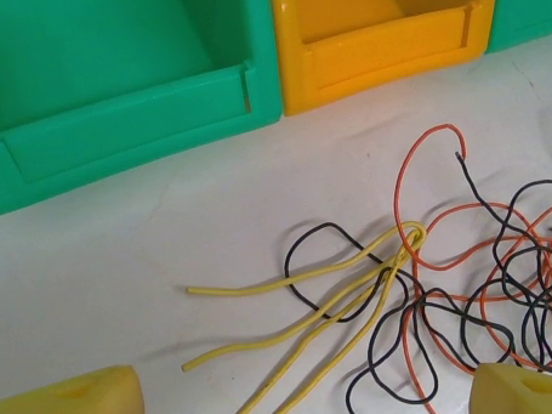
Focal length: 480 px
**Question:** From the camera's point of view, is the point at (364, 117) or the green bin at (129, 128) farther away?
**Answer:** I'd go with the point at (364, 117).

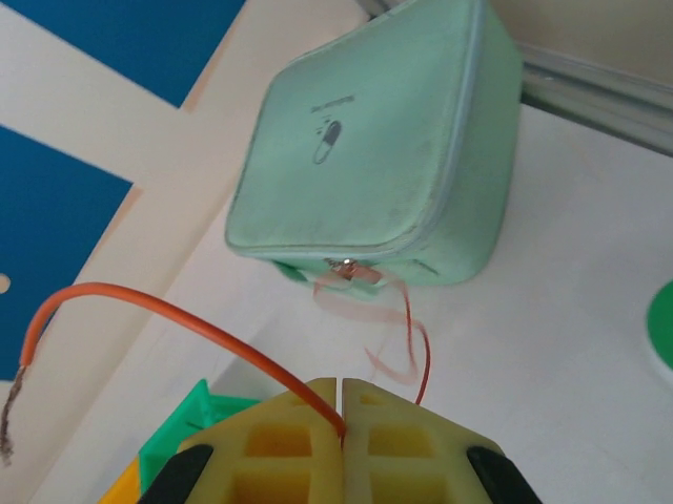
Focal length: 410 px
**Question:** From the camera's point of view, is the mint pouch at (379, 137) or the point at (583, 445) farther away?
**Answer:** I'd go with the mint pouch at (379, 137).

